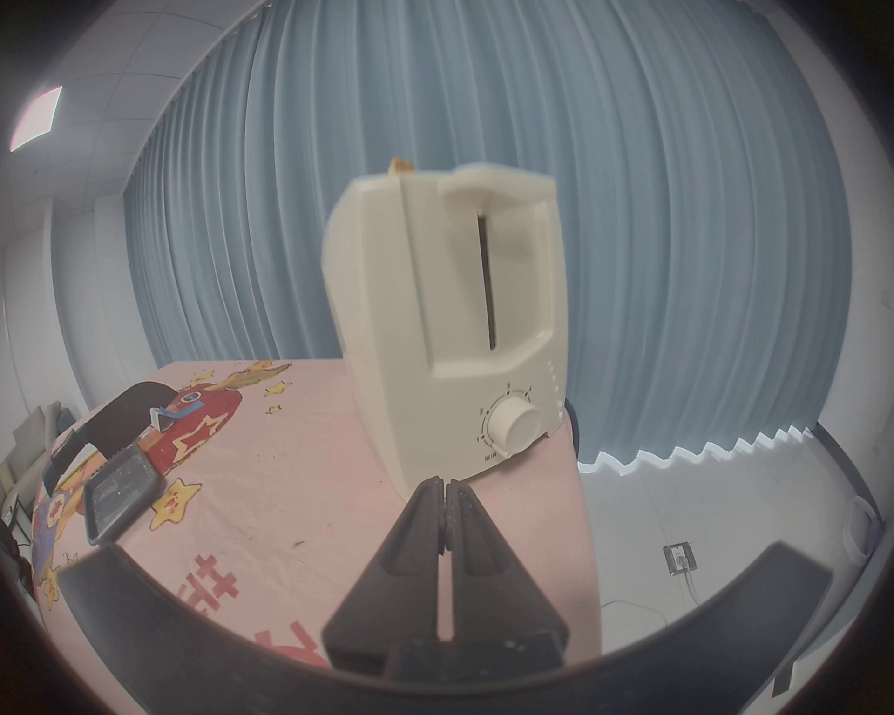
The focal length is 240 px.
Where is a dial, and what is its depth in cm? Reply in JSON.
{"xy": [513, 425], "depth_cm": 11.4}
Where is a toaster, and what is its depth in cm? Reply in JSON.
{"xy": [445, 266], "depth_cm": 9.3}
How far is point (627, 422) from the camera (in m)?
0.845
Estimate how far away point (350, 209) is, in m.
0.082
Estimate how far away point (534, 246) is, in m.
0.111
